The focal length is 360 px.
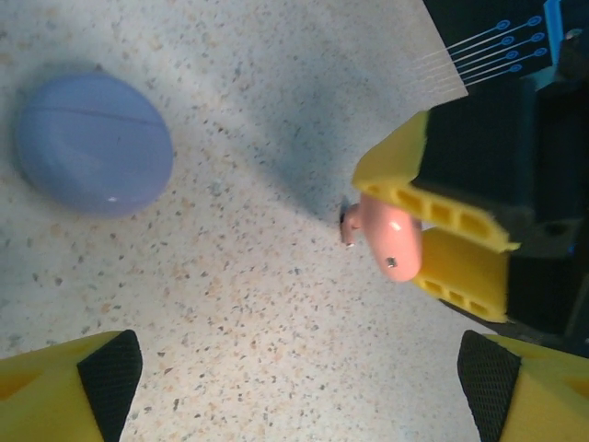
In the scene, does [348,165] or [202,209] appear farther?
[348,165]

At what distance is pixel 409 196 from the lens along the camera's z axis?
132mm

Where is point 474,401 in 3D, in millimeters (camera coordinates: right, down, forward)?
(45, 45, 88)

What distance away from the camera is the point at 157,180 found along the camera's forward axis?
0.129 meters

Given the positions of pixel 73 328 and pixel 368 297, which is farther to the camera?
pixel 368 297

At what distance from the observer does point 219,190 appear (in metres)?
0.176

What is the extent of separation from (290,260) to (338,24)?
21.2cm

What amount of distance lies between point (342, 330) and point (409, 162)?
153 mm

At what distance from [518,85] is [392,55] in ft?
0.991

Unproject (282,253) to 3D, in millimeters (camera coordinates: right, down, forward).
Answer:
(-7, 19, 206)

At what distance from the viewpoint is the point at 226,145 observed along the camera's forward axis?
184 millimetres

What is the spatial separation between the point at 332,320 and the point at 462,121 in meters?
0.155

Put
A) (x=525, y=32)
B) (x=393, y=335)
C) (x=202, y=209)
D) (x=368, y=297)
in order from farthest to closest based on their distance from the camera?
1. (x=525, y=32)
2. (x=393, y=335)
3. (x=368, y=297)
4. (x=202, y=209)

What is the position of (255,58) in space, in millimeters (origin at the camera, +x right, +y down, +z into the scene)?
(-23, -96, 211)

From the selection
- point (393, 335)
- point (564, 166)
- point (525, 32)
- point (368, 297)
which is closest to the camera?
point (564, 166)

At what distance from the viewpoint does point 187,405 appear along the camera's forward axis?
147mm

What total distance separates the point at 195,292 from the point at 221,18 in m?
0.145

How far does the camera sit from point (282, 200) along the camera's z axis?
0.698 ft

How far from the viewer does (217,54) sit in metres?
0.187

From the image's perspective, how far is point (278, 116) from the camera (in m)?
0.220

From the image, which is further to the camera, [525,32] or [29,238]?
[525,32]

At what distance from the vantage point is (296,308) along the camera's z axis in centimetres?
21.0

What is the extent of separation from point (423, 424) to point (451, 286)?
23.6 cm
